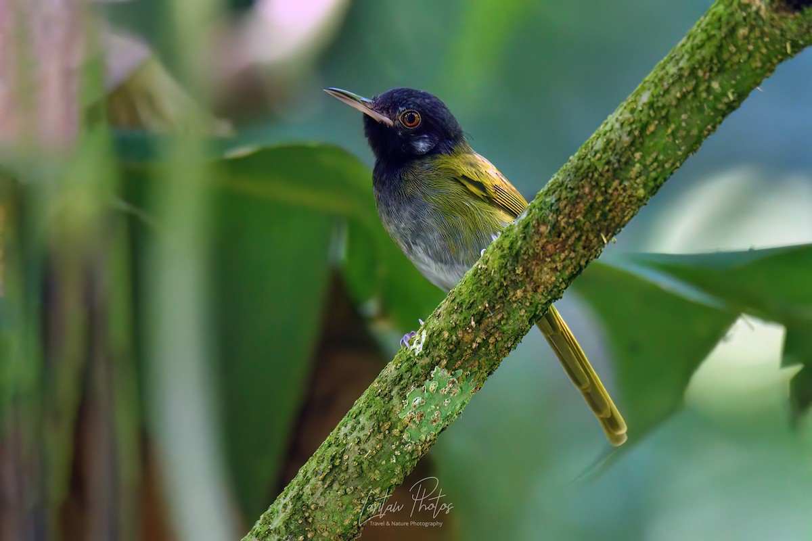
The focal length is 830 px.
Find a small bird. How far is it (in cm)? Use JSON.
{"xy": [454, 212], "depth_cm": 21.7}
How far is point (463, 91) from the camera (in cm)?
26.6
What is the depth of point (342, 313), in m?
0.270
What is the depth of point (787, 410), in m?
0.255
